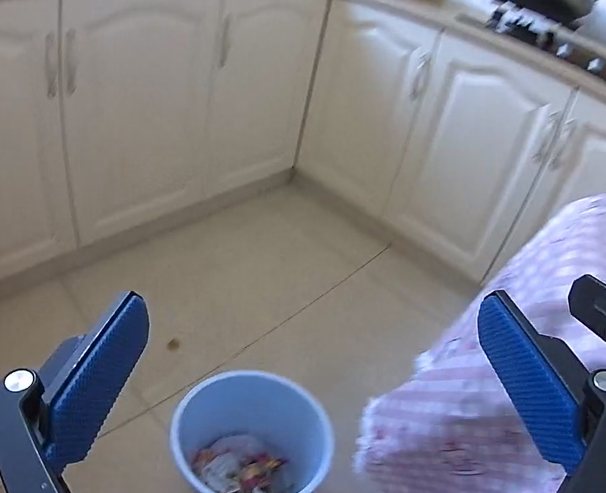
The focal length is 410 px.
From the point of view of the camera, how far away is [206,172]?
1254 mm

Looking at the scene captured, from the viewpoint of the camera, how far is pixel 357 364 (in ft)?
3.450

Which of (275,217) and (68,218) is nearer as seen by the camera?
(68,218)

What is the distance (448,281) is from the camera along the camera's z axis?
133.9 cm

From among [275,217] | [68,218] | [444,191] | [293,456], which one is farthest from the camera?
[275,217]

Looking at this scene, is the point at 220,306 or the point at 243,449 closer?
the point at 243,449

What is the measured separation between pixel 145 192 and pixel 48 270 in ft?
1.202

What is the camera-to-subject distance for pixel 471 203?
115.9 centimetres

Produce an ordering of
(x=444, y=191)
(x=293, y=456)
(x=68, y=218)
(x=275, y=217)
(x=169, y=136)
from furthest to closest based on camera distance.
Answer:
(x=275, y=217)
(x=444, y=191)
(x=169, y=136)
(x=68, y=218)
(x=293, y=456)

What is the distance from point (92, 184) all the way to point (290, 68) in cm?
72.0

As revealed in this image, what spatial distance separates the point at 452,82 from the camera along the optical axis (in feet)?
3.410

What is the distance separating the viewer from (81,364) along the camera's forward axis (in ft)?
0.299

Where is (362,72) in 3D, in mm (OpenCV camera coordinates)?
(189, -547, 1226)

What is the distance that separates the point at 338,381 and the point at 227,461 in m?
0.370

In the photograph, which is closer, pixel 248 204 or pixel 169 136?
pixel 169 136

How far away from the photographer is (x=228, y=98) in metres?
1.141

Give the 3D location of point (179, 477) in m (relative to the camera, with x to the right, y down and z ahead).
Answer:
(-0.249, 0.484, 0.731)

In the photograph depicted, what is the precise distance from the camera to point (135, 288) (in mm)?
1088

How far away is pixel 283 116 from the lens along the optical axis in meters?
1.377

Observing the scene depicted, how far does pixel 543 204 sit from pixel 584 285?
1025 millimetres

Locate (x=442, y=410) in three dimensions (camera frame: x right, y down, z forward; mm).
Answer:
(137, 170, 380)

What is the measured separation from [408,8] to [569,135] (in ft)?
1.897

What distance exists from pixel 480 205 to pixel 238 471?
949 millimetres
